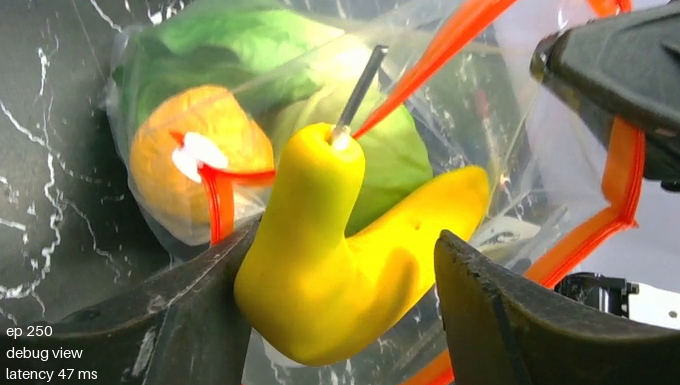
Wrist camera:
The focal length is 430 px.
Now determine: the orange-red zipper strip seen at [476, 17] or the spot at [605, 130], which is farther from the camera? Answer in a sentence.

The spot at [605, 130] is deeper.

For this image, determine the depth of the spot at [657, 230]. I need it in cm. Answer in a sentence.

It's 65 cm away.

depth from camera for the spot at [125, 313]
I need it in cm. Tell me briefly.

Close to 8 cm.

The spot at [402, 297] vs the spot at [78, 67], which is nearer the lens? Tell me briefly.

Looks like the spot at [402, 297].

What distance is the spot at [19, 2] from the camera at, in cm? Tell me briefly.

Depth: 24 cm.

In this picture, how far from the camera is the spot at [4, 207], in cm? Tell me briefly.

About 23 cm from the camera.

